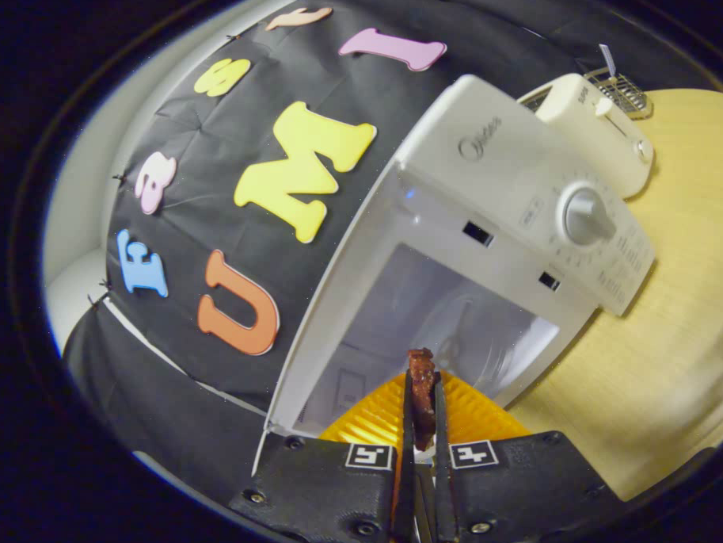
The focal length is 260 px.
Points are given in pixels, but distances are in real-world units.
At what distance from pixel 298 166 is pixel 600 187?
2.184 feet

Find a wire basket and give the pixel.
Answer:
[619,89]

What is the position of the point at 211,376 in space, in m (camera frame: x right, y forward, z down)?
(-0.648, 0.820, 0.467)

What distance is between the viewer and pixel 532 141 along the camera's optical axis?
0.103 meters

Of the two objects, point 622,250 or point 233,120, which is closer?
point 622,250

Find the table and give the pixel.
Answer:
(679, 363)

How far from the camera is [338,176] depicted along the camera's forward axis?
2.008ft

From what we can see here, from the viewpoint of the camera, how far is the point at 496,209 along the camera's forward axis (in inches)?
4.81

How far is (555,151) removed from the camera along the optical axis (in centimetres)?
10.3

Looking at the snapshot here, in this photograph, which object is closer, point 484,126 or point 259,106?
point 484,126

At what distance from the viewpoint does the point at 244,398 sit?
2.710ft

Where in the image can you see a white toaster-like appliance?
(607, 129)

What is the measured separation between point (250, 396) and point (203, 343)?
0.953ft

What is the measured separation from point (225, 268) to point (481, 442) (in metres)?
0.791

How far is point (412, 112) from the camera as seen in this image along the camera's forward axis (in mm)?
520

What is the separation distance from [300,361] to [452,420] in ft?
0.427

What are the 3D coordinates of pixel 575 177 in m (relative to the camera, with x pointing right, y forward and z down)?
(0.130, 0.106, -0.070)

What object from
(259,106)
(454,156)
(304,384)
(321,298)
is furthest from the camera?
(259,106)

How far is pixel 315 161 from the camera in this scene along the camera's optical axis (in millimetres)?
609

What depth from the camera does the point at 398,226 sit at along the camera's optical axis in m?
0.143
